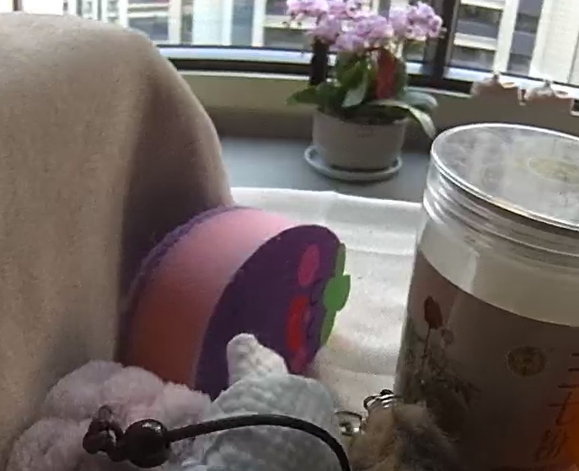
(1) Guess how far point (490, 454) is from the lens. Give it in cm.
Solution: about 16.9 centimeters
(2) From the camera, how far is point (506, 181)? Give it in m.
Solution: about 0.159 meters
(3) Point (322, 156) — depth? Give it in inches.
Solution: about 70.3 inches
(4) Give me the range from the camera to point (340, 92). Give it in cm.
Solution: about 168.0 centimeters
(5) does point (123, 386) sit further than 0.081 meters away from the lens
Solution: yes
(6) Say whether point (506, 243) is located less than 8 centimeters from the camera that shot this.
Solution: no
